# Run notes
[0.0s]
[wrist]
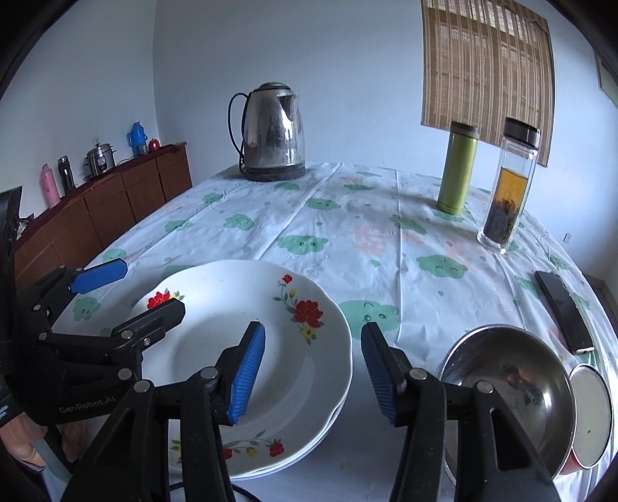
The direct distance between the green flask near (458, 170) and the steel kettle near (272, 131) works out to 40.8 cm.
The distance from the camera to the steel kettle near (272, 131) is 48.4 cm.
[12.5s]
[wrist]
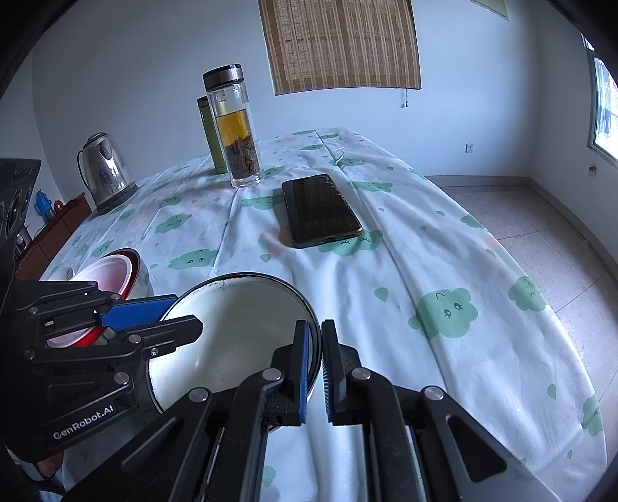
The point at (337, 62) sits 125.1 cm from the camera.
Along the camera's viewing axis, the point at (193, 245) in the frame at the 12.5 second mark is 27.4 cm out.
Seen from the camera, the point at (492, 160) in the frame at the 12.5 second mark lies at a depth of 175.7 cm.
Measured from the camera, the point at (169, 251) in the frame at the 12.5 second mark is 27.2 cm away.
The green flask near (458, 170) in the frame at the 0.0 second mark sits 35.9 cm from the camera.
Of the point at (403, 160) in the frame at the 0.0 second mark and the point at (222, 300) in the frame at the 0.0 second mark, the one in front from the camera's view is the point at (222, 300) in the frame at the 0.0 second mark.
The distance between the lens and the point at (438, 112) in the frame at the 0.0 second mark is 124.7 cm.
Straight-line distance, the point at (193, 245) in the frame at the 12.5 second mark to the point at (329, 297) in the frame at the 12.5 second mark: 19.2 cm.
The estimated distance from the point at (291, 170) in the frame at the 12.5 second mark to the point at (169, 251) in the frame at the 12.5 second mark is 25.5 cm.
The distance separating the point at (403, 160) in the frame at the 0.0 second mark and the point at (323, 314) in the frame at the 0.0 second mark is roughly 170.6 cm.
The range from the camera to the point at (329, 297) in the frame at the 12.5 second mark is 18.8 cm.
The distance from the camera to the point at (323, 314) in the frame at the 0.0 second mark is 16.8 cm.
